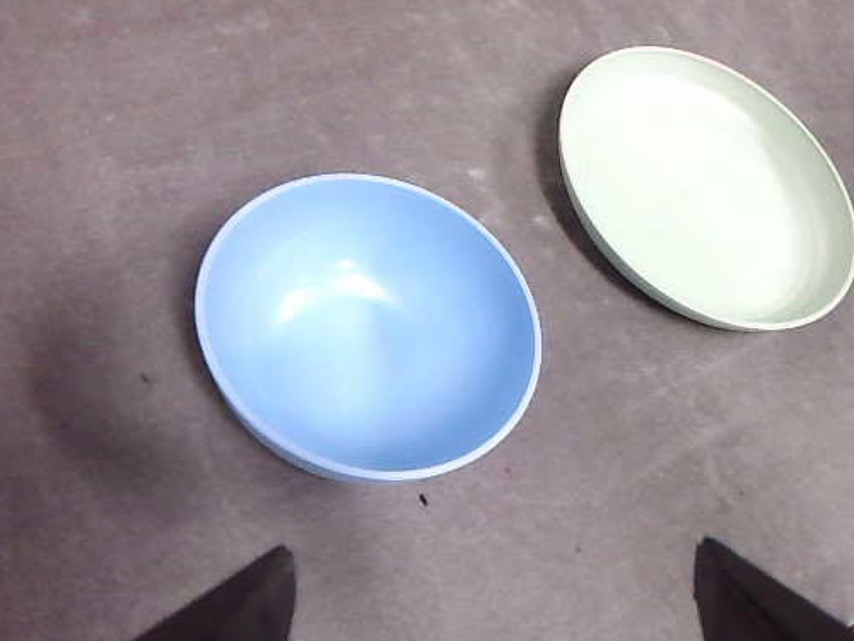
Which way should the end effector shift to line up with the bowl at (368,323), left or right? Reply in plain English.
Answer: Confirmed: left.
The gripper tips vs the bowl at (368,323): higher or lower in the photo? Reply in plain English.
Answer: In the photo, the gripper tips appear lower than the bowl at (368,323).
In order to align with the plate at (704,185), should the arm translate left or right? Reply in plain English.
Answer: The answer is right.
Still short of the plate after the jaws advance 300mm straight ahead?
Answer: Yes.
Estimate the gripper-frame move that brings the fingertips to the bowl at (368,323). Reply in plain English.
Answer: Move the gripper 61mm left, 30mm down and 237mm forward.
